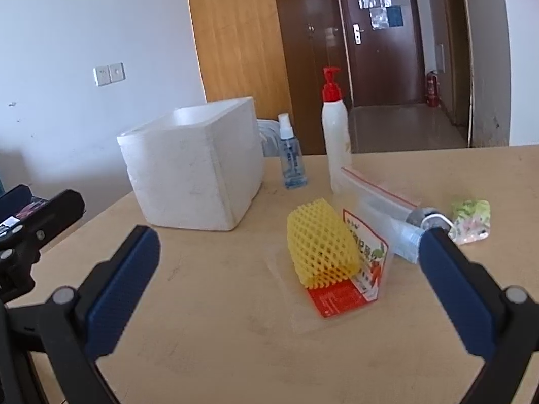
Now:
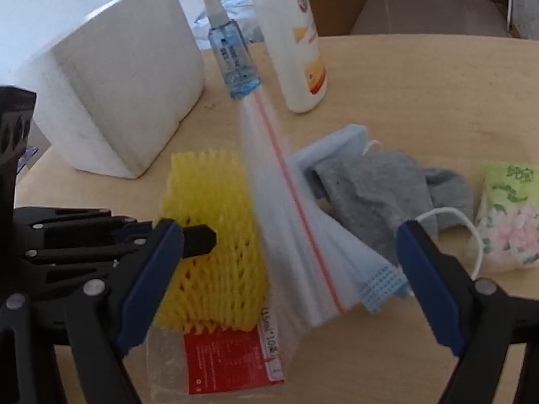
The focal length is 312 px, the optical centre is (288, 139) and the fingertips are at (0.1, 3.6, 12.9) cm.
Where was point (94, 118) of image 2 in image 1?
[218, 180]
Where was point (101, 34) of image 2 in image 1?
[229, 125]
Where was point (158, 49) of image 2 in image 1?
[247, 146]
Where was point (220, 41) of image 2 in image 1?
[287, 148]
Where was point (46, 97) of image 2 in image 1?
[170, 160]
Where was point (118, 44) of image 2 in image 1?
[234, 135]
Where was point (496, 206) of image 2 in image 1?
[460, 216]
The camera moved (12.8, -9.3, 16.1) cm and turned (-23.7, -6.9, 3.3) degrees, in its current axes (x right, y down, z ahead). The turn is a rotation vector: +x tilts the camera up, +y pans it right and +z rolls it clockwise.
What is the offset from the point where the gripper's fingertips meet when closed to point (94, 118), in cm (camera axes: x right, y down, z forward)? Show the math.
Match in image 1: (218, 180)
Lens distortion: too large to triangulate
Estimated depth ≈ 23.8 cm
Right of the camera ≈ -17.2 cm
Down from the camera ≈ -1.9 cm
From the fingertips = (right, down, depth) − fingertips = (-17.2, -1.9, 23.8) − (0.1, 3.6, 12.9) = (-17.3, -5.5, 10.9) cm
Between the fingers? no
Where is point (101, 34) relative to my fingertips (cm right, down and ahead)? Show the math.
Match in image 1: (229, 125)
Lens distortion: too large to triangulate
Estimated depth ≈ 23.4 cm
Right of the camera ≈ -16.9 cm
Down from the camera ≈ -9.5 cm
From the fingertips = (right, down, depth) − fingertips = (-16.9, -9.5, 23.4) − (0.1, 3.6, 12.9) = (-17.0, -13.1, 10.5) cm
Between the fingers? no
